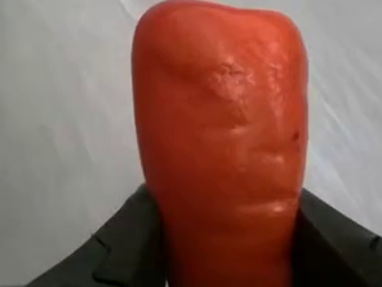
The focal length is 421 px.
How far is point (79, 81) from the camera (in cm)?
25.2
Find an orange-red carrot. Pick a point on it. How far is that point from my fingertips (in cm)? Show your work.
Where the fingertips would meet: pixel (222, 205), depth ~ 10.9 cm
Orange-red carrot: pixel (222, 116), depth ~ 8.1 cm
Forward = object depth - fingertip depth = 8.1 - 10.9 = -2.8 cm
Right of the fingertips ~ -0.3 cm
Down from the fingertips ~ -2.2 cm
Distance = sqrt(forward**2 + right**2 + down**2) = sqrt((-2.8)**2 + (-0.3)**2 + (-2.2)**2) = 3.6 cm
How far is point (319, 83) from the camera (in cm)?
25.1
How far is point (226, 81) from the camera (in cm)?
8.1
